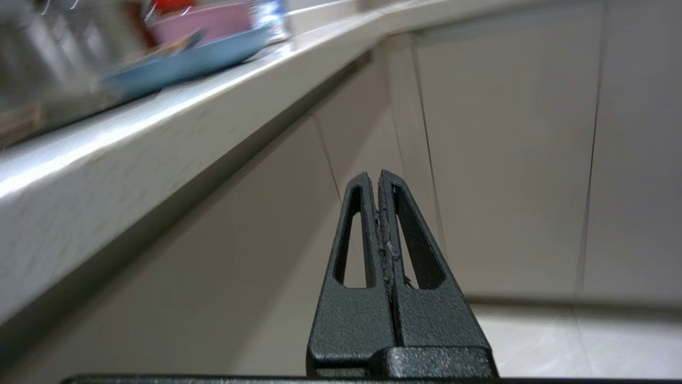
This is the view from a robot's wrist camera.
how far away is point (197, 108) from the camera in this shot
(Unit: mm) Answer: Roughly 231 millimetres.
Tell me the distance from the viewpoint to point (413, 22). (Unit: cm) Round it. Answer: Roughly 64 centimetres.
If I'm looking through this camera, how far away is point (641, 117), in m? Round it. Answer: Roughly 0.63 metres.
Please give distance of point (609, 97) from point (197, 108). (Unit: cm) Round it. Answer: Roughly 72 centimetres.
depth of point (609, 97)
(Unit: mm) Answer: Roughly 625 millimetres.
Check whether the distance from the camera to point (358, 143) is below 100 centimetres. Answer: Yep.
